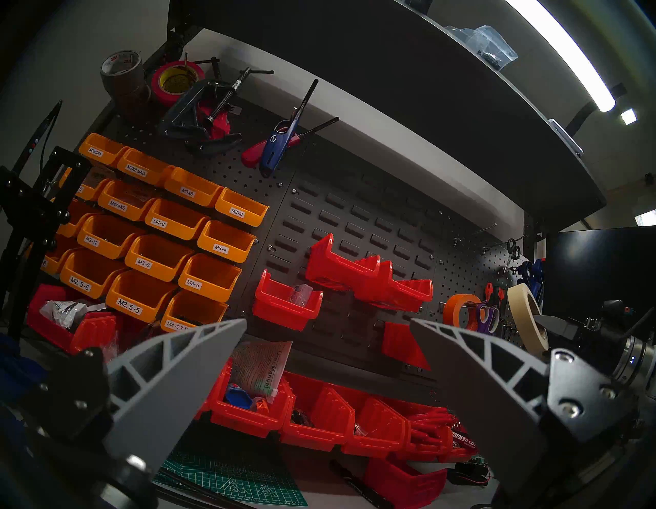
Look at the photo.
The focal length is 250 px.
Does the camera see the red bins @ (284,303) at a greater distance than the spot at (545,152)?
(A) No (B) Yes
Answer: A
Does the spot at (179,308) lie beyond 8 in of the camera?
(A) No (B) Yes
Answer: B
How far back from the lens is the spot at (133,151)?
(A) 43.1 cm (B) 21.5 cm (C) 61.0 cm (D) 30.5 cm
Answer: A
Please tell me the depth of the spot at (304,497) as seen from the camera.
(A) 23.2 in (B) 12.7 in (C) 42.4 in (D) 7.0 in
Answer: B
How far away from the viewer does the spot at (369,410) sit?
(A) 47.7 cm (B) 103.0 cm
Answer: A
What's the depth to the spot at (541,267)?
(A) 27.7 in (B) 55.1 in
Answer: A
